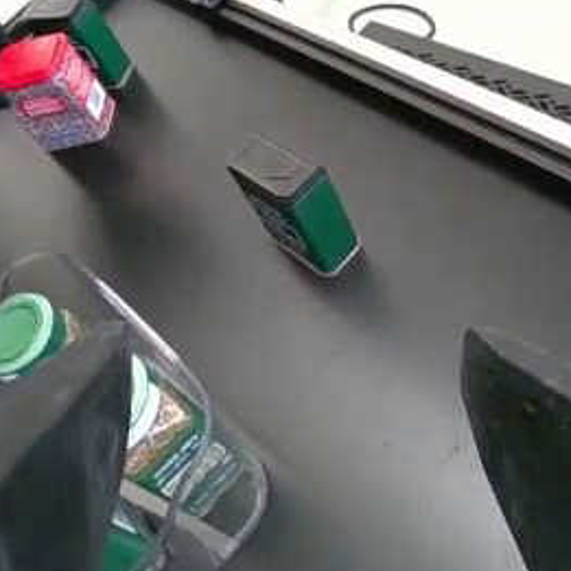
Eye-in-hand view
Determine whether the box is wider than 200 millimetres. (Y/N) N
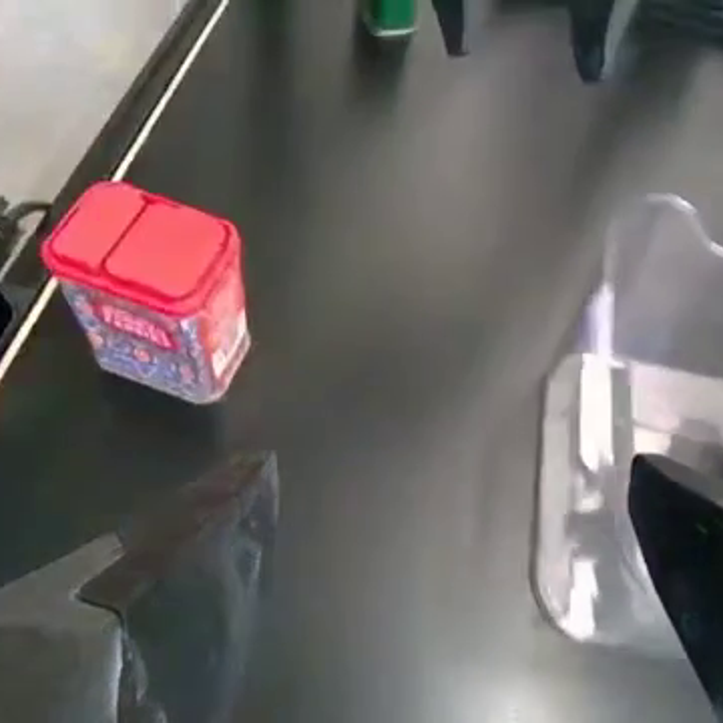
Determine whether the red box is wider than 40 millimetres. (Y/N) Y
